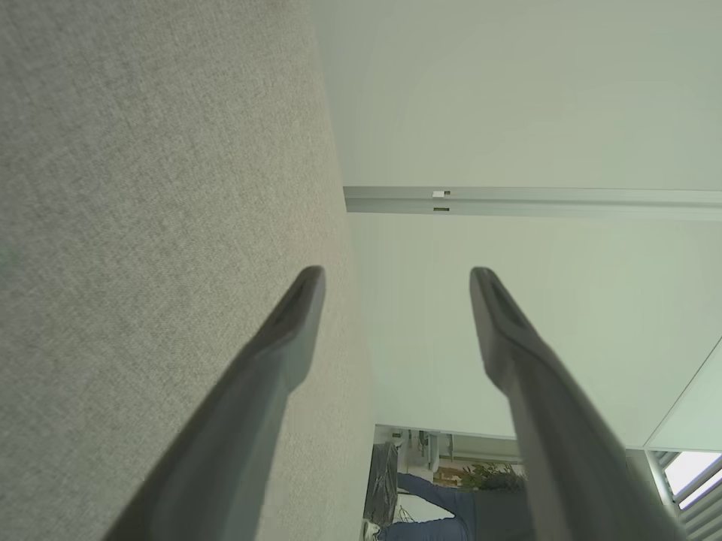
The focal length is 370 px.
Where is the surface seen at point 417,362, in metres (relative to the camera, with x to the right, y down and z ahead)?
(0.180, 0.289, 1.167)

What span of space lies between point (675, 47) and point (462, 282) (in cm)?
60.7

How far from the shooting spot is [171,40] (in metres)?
0.159

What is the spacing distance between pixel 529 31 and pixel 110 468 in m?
0.714

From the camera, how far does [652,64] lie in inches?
21.32

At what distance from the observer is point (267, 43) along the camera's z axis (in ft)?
0.781

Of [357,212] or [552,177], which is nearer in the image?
[552,177]

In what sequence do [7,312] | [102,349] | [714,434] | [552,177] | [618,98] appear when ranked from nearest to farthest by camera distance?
[7,312] < [102,349] < [618,98] < [552,177] < [714,434]

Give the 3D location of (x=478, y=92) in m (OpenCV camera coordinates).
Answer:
(0.209, -0.315, 0.625)

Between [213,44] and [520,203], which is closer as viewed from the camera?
[213,44]

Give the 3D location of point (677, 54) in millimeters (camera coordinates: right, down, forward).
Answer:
(503, -345, 524)

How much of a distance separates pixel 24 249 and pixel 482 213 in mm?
774

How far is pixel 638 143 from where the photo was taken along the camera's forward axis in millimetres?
624

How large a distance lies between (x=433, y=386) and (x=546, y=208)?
723 millimetres

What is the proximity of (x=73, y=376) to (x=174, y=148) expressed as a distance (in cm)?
9.9

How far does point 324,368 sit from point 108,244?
0.263 meters

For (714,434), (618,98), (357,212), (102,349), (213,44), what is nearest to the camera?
(102,349)

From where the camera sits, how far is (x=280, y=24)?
0.255 metres

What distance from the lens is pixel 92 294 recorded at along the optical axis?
137mm

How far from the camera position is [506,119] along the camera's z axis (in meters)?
0.646

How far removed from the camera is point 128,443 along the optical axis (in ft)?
0.525

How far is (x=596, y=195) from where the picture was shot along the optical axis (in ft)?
2.310

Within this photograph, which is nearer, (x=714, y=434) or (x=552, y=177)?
(x=552, y=177)
